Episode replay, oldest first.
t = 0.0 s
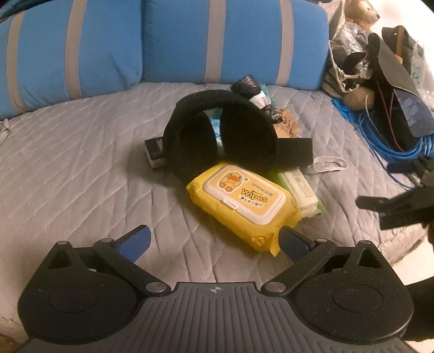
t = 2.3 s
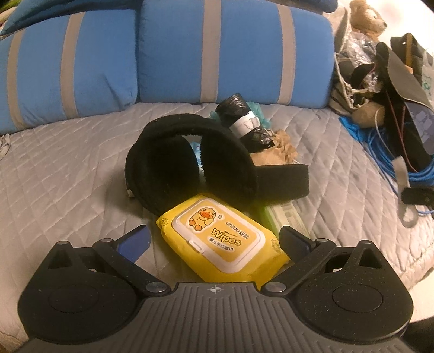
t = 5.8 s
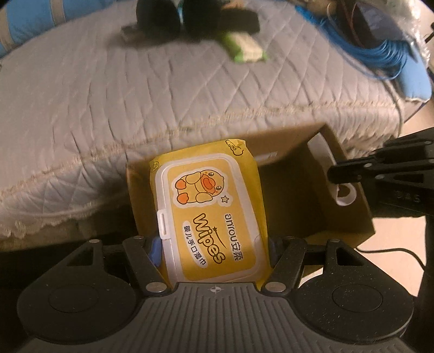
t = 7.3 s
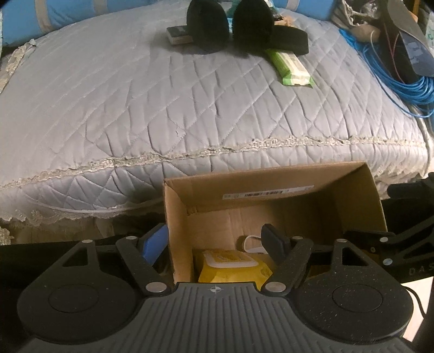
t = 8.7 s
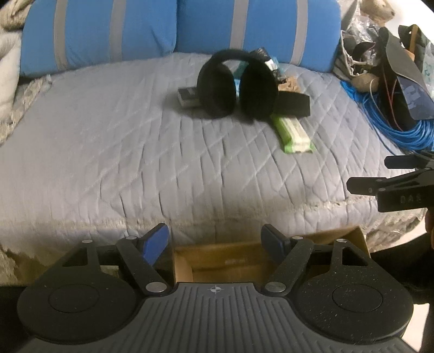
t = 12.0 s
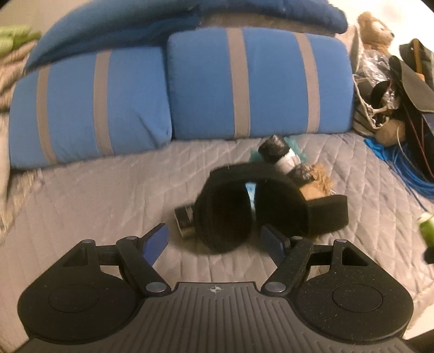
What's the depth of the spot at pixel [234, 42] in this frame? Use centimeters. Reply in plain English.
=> The spot at pixel [234, 42] sits about 43.4 cm away.
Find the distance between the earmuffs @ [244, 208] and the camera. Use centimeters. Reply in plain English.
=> I'd estimate 27.9 cm.
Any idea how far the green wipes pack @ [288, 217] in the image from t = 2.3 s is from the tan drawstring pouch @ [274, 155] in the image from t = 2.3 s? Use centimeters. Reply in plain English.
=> Estimated: 10.4 cm.
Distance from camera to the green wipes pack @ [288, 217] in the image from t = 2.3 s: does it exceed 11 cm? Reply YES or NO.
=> YES
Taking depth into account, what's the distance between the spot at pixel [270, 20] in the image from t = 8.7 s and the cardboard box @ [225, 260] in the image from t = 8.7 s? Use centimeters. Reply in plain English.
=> Roughly 65.4 cm.
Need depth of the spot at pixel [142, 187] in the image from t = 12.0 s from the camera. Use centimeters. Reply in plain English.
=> Looks like 39.2 cm.
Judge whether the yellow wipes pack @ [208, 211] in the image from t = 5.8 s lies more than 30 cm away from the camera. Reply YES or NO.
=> NO
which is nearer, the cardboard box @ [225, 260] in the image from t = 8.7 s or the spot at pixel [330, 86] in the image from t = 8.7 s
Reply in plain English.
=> The cardboard box @ [225, 260] in the image from t = 8.7 s is nearer the lens.
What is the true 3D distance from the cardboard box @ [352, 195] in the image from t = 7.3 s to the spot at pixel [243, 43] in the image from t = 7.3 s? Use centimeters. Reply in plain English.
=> Looks like 30.0 cm.
